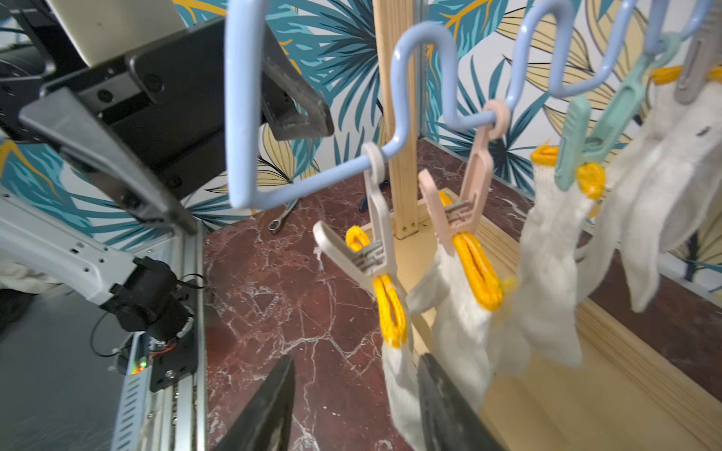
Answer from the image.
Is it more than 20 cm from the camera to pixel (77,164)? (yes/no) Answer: No.
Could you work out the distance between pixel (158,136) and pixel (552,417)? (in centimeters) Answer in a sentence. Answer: My estimate is 46.3 cm.
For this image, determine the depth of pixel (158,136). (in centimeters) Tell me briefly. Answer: Approximately 14.5 cm.
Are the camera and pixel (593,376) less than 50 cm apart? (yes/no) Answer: Yes.
